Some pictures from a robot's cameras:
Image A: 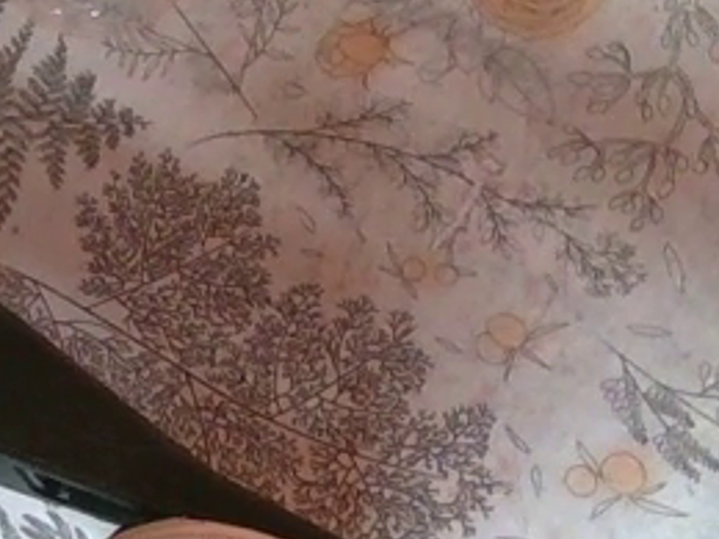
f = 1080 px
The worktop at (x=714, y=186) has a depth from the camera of 31.4 cm.
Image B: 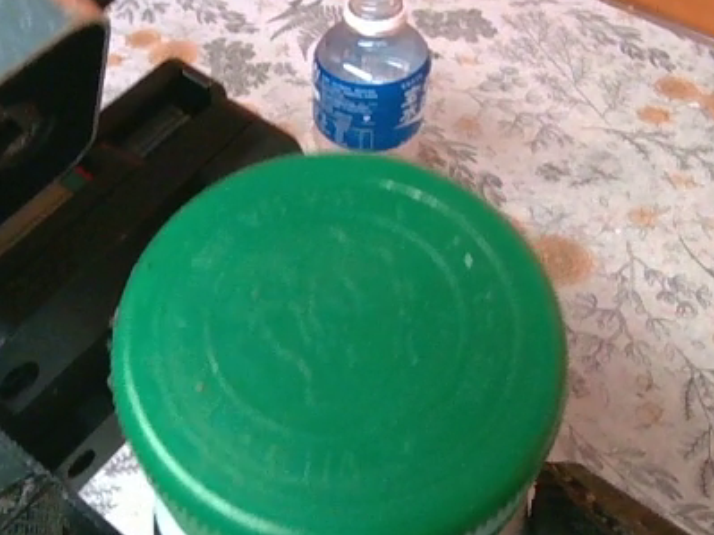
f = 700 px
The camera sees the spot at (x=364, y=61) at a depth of 36.1 cm.
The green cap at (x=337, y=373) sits 5.5 cm from the camera.
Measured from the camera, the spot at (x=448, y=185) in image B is 6.6 cm away.
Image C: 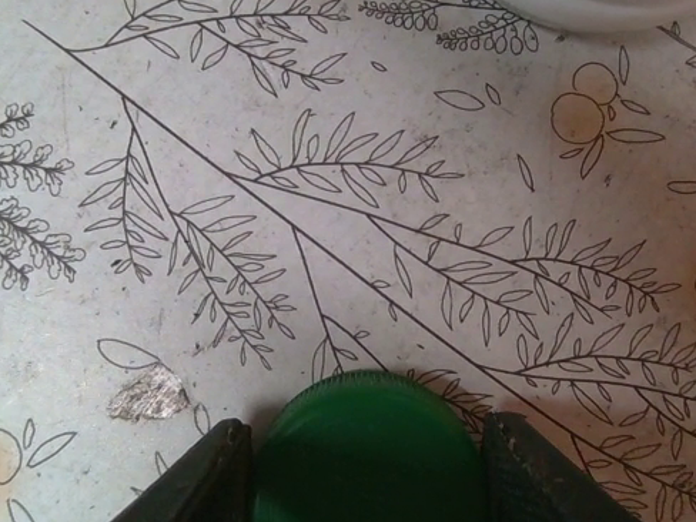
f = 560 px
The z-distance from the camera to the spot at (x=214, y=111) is 10.2 cm.
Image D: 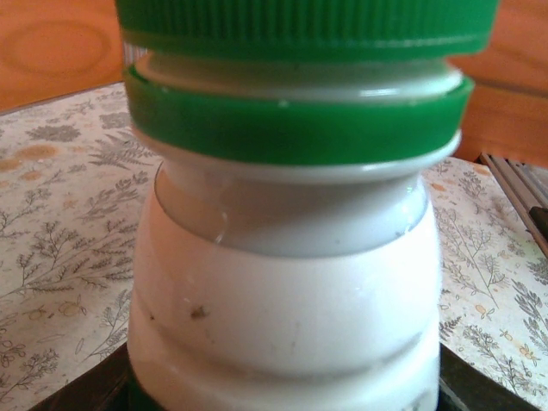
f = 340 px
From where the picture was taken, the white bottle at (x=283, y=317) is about 4.2 cm away.
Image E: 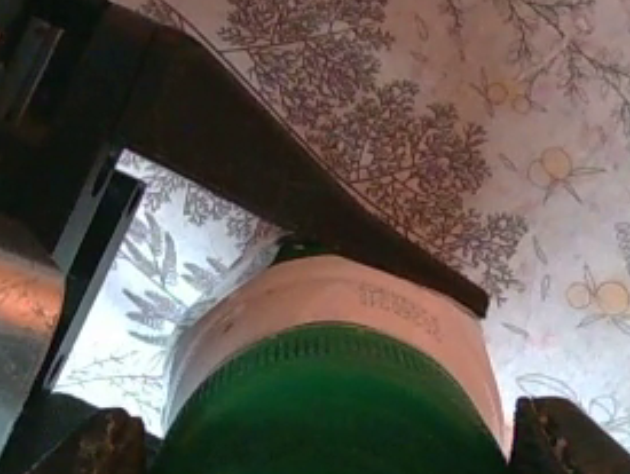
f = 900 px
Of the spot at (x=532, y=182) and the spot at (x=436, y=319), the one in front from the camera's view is the spot at (x=436, y=319).
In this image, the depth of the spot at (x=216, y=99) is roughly 14.5 cm.
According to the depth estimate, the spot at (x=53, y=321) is 8.7 cm from the camera.
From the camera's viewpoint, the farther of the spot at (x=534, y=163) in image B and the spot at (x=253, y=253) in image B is the spot at (x=534, y=163) in image B.
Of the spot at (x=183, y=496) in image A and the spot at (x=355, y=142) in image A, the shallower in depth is the spot at (x=183, y=496) in image A.
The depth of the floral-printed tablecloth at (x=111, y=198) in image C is 10.2 cm.
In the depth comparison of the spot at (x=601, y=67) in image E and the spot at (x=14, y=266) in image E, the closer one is the spot at (x=14, y=266) in image E.
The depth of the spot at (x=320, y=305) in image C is 10.0 cm.
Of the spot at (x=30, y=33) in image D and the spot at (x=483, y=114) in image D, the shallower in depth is the spot at (x=30, y=33) in image D.
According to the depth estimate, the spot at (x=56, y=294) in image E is 8.8 cm from the camera.
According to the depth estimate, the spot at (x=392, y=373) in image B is 5.5 cm from the camera.
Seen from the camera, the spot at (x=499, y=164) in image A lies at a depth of 31.4 cm.
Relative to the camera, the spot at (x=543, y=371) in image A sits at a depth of 30.2 cm.
